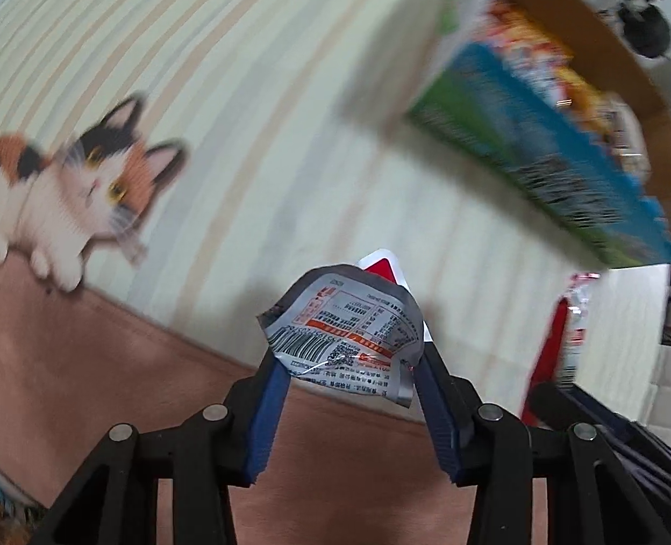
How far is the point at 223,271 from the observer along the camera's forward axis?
201 mm

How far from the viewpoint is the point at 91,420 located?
169 mm

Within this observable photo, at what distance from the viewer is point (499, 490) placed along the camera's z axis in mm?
47

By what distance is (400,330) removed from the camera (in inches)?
4.23

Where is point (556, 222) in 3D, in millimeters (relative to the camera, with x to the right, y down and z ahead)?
(218, -48, 271)

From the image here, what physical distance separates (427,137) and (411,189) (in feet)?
0.161

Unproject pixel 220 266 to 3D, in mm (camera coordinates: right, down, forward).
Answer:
(-73, -3, 200)

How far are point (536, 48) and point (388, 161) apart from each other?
0.224 m

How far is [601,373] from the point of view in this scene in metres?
0.287

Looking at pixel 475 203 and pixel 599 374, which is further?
pixel 599 374

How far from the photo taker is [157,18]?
7.62 inches

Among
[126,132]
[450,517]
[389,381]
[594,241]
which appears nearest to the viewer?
[389,381]

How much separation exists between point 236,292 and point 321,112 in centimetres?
14.0

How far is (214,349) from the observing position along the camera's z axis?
0.197 meters

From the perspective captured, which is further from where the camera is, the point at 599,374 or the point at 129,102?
the point at 599,374

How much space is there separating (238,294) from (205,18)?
235mm

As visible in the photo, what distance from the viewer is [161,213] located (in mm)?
193

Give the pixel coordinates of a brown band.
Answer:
(79, 382)
